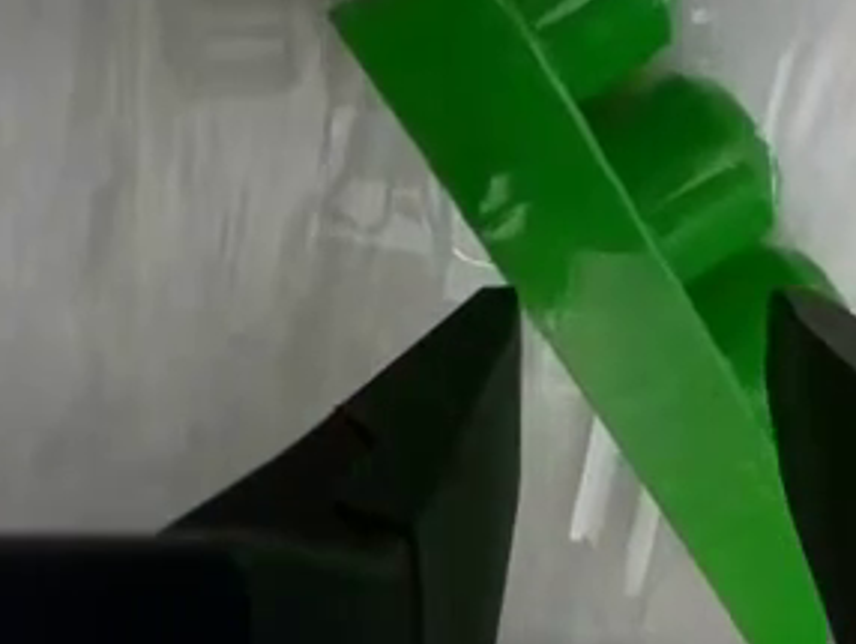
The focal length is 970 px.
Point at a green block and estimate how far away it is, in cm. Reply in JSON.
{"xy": [603, 163], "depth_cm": 12.1}
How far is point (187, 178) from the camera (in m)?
0.152
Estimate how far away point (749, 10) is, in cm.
15.0
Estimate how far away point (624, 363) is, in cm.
13.1
